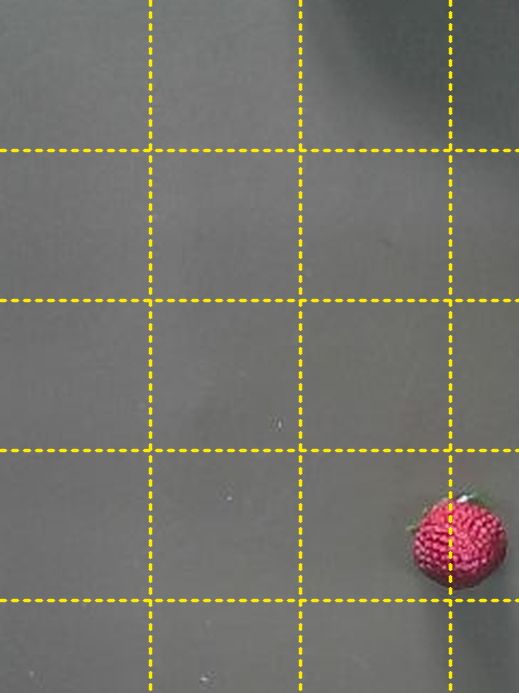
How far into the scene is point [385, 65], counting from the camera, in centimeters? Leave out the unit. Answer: 33.7
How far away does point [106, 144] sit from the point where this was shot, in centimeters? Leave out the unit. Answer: 34.0
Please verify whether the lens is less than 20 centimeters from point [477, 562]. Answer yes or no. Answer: No.
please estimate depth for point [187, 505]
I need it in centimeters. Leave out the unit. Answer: 35.4
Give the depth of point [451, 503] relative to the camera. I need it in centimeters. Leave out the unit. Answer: 34.2
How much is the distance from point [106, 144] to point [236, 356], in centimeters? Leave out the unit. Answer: 8.2
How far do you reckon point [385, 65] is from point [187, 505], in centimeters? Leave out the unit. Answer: 16.4
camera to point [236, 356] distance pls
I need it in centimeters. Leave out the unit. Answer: 34.8
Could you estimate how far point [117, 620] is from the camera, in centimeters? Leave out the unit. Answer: 36.0
